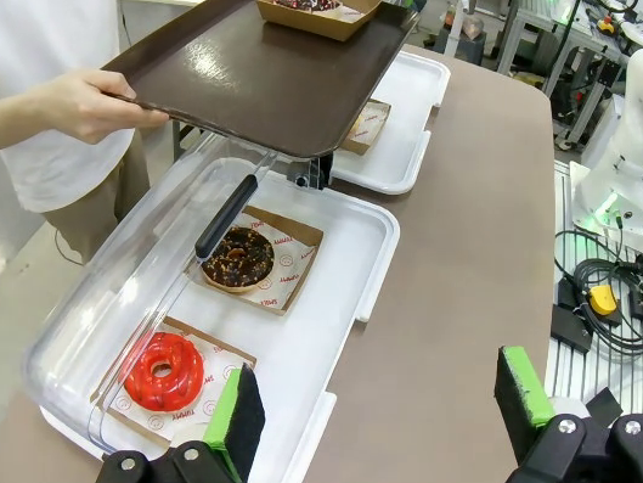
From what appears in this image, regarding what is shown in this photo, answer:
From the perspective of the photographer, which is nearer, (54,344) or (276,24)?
(54,344)

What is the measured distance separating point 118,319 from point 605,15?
8.593 ft

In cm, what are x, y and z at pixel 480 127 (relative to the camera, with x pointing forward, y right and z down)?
(80.9, 31.2, -22.5)

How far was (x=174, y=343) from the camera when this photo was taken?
0.450m

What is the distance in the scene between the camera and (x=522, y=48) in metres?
2.253

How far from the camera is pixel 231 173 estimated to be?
0.631 m

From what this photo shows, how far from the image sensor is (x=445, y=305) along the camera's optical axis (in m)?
0.556

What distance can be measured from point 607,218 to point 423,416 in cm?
70.9

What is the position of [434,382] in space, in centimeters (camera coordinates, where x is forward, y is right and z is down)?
(49.0, 13.2, 16.7)

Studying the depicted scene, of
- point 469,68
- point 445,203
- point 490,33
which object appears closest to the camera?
point 445,203

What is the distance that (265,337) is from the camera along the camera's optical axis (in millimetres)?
496

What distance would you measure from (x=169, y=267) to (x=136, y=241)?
0.056 meters

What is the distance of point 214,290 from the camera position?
52.4 centimetres

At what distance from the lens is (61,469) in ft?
1.233

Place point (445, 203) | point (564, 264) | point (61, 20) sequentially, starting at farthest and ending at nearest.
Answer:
point (564, 264)
point (445, 203)
point (61, 20)

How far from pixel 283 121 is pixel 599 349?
2.262ft

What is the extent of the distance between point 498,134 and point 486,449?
601mm

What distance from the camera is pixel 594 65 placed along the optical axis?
1953 millimetres

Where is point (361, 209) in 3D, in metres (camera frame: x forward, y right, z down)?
(0.611, 0.056, -0.044)

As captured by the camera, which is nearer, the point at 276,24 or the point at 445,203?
the point at 276,24

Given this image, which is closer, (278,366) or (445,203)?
(278,366)

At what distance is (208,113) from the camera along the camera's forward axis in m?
0.434

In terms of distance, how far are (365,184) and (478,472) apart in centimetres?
42.1
